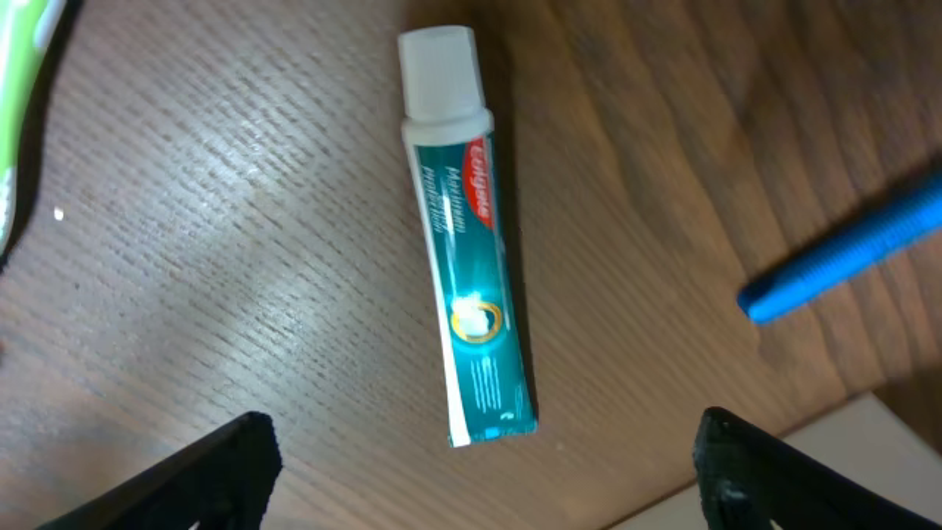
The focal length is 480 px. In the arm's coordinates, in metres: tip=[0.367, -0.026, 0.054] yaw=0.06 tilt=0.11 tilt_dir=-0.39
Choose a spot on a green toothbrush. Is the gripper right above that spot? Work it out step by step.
Green toothbrush: at (24, 41)
Where the gripper would land: (456, 308)
Error right in the image ≈ -0.095 m
Error up in the image ≈ 0.067 m
Image right, in the arm's axes = (cos(yaw), sin(yaw)) = (cos(0.06), sin(0.06)) = (0.998, 0.060)
Image up, in the arm's axes = (-sin(yaw), cos(yaw)) = (-0.060, 0.998)
Move = error right × image right + error up × image up = -0.095 × (0.998, 0.060) + 0.067 × (-0.060, 0.998) = (-0.099, 0.061) m
Target = tip + move = (0.367, -0.026) + (-0.099, 0.061) = (0.268, 0.035) m
Length of the move = √((-0.099)² + 0.061²) = 0.116 m
Lined up (within 0.02 m)? 0.116 ≥ 0.02, so no
